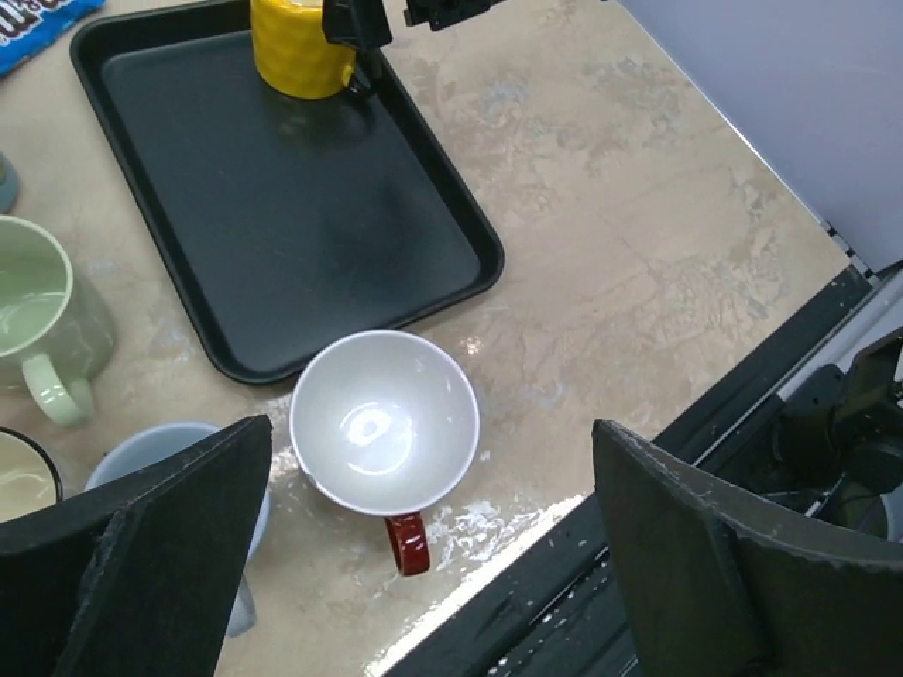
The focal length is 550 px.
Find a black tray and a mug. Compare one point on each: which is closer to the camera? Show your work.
Black tray: pixel (312, 222), depth ≈ 44.6 cm
Mug: pixel (58, 334), depth ≈ 30.0 cm
Compare the depths: 30.0 < 44.6
Answer: mug
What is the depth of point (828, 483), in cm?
43.1
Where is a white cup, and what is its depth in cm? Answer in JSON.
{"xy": [164, 440], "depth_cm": 28.5}
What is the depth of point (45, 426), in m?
0.351
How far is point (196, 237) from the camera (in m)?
0.418
